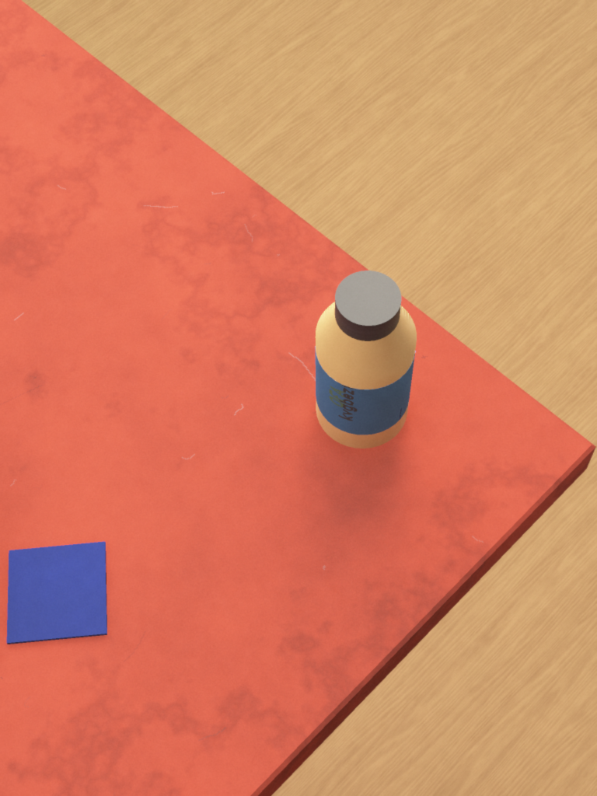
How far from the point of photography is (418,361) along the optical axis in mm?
659

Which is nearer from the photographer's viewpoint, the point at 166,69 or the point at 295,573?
the point at 295,573

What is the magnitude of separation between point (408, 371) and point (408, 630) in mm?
123

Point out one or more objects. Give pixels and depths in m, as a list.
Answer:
- tile [57, 592]: 0.596 m

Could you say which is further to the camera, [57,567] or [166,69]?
[166,69]

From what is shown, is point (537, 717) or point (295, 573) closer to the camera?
point (295, 573)

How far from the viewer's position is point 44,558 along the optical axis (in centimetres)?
60.4

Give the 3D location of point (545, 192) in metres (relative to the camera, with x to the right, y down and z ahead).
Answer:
(0.343, -0.286, 1.713)

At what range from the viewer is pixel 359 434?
62.0cm

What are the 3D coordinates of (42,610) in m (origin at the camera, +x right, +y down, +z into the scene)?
(-0.123, 0.102, 0.591)

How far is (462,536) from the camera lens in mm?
609

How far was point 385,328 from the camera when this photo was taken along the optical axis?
21.83 inches

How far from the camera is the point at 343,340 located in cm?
56.5

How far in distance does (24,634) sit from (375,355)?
0.212 meters

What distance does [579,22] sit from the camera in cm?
187.2

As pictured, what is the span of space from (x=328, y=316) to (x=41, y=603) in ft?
0.639

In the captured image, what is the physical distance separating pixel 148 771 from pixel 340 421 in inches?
7.45

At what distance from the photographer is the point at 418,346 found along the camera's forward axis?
66.3cm
